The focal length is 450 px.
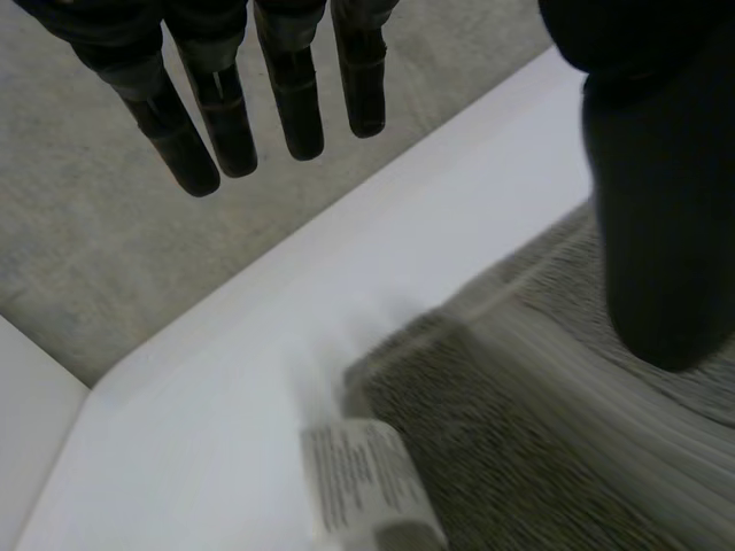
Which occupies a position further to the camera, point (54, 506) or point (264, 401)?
point (54, 506)

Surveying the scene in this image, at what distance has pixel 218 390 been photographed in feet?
1.146

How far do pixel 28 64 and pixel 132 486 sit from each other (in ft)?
1.456

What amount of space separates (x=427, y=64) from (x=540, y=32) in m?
0.180

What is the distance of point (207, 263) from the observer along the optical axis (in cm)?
58.2

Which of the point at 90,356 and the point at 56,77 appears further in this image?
the point at 90,356

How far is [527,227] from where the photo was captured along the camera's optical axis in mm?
283

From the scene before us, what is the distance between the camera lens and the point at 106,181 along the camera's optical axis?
1.704 ft

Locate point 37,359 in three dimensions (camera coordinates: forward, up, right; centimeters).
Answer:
(51.4, -9.3, -38.1)

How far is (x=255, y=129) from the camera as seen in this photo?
0.554 metres

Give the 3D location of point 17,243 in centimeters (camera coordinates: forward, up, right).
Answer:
(51.0, 4.1, -40.1)

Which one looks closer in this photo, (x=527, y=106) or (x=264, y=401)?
(x=264, y=401)

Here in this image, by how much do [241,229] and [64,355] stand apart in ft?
0.881

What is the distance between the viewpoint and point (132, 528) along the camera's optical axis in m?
0.270

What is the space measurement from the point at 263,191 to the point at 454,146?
0.244 m

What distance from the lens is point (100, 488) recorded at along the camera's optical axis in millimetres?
334

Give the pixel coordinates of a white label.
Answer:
[365,480]

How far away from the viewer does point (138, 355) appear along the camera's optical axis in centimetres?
55.4
